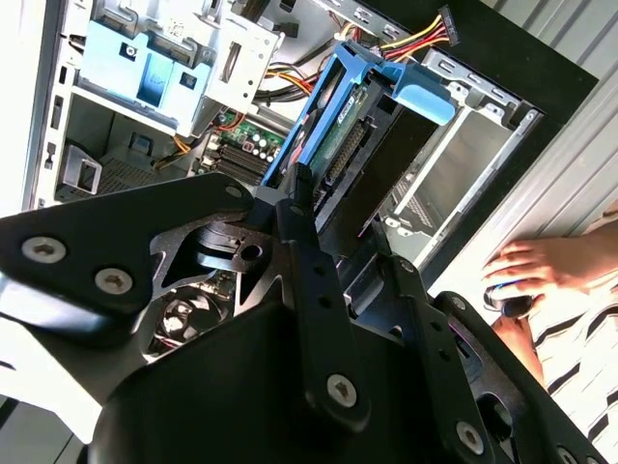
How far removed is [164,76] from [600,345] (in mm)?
825

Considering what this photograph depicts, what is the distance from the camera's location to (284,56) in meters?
0.414

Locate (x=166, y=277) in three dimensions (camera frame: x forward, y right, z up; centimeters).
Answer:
(9.8, -3.6, -1.2)

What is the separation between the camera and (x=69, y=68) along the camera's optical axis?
10.44 inches

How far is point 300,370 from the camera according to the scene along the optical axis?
0.216ft

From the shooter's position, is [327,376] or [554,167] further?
[554,167]

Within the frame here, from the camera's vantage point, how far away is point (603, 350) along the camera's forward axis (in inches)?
27.03

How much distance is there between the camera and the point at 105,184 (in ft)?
1.240

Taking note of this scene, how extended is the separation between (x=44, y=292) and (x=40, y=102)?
11.01 inches

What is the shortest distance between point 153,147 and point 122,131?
3.8cm

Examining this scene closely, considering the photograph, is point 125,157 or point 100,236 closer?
point 100,236

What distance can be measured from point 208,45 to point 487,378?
0.849 feet

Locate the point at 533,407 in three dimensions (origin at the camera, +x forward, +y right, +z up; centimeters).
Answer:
(8.9, 5.3, -4.2)

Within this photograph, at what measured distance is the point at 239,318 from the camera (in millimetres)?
78

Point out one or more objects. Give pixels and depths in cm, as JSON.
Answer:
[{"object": "disk", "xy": [334, 138], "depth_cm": 15.1}]

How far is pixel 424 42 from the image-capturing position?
0.250 meters

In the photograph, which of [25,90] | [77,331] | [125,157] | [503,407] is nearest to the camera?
[77,331]

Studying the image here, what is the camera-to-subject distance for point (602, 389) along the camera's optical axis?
0.713 meters
